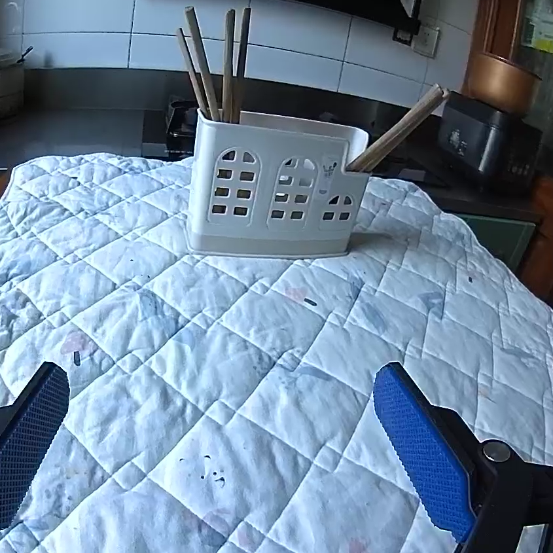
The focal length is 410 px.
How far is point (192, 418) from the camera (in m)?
0.25
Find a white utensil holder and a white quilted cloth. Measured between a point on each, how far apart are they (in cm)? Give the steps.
White utensil holder: at (273, 190), depth ≈ 39.7 cm
White quilted cloth: at (222, 515), depth ≈ 19.2 cm
Difference in the image plane ≈ 21.6 cm
Depth difference = 39.7 - 19.2 = 20.5 cm
Distance = √(difference in the image plane² + depth difference²) = √(21.6² + 20.5²) = 29.8 cm
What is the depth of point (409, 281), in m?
0.43
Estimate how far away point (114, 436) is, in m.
0.23
